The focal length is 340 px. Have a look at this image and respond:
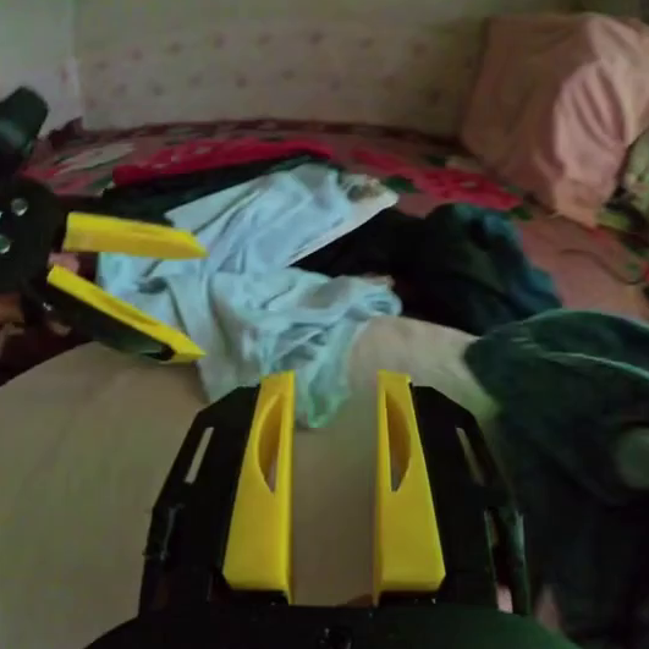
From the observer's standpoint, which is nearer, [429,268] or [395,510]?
[395,510]

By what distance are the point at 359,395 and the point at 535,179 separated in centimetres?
107.7

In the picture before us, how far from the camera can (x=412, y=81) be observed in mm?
1427

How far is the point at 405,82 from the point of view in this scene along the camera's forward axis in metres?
1.437

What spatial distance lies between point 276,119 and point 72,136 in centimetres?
129.0

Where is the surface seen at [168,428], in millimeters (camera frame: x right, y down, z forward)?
(-146, 92, 286)

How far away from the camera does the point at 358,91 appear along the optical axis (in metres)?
1.496

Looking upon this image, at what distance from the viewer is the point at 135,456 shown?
26.4cm

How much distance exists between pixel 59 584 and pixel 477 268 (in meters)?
0.591

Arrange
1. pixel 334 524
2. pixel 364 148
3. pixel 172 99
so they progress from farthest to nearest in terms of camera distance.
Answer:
1. pixel 172 99
2. pixel 364 148
3. pixel 334 524

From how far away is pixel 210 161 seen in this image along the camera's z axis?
47.9 cm

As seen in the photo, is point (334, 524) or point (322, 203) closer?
point (334, 524)

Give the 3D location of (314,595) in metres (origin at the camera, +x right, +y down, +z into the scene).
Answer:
(-0.008, 0.187, 0.188)

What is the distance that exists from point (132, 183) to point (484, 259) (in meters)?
0.528

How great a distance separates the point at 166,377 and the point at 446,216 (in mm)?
458

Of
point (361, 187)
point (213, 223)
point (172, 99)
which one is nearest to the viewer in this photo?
point (213, 223)

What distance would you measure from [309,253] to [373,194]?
14.8 cm

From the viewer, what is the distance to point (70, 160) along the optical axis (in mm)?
1388

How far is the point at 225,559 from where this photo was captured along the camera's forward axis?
56mm

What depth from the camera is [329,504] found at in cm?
24.1

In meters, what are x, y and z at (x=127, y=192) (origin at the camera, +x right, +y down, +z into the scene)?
(-0.285, -0.202, 0.441)

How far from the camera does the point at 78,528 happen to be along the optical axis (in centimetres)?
21.0

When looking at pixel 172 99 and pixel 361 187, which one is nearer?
pixel 361 187
